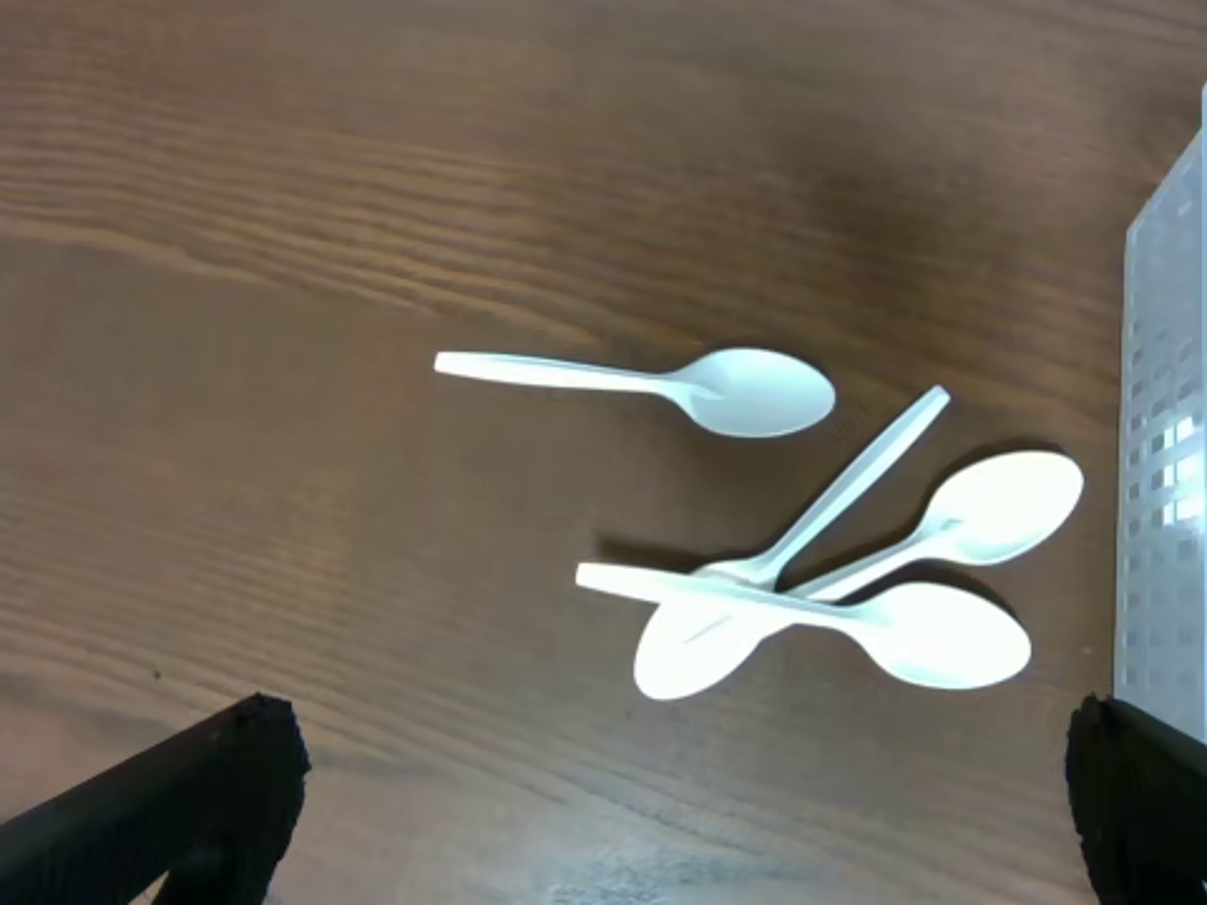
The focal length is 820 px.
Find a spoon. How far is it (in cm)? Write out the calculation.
Position in the image: (946, 642)
Endpoints: (575, 576), (1029, 652)
Size in the image = √((1029 - 575)² + (652 - 576)²) = 460 px
Physical size ≈ 17.4 cm
Depth = focal length × physical size / size in the image = 820 × 17.4 / 460 = 31.0 cm
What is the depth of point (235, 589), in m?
0.334
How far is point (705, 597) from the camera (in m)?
0.307
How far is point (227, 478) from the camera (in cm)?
34.6
